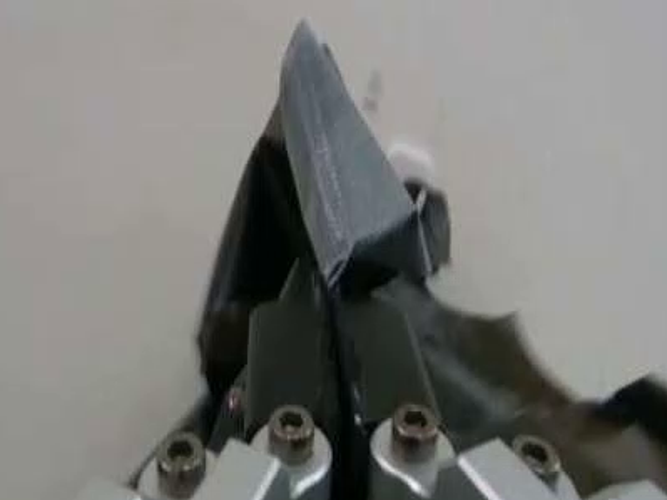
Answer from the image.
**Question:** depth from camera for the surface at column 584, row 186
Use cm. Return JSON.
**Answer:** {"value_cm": 61.2}

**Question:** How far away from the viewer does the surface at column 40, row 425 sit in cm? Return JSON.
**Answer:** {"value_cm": 44.3}

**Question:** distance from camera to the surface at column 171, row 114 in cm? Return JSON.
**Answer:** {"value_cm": 45.2}

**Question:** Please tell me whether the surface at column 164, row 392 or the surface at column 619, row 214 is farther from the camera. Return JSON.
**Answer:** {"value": "surface at column 619, row 214"}

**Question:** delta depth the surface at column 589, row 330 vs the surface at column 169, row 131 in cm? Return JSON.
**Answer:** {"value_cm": 18.6}

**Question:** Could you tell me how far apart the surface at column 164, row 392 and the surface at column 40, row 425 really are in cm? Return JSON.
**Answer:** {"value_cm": 10.9}

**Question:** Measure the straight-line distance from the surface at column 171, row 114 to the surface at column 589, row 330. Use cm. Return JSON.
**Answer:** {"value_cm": 48.7}

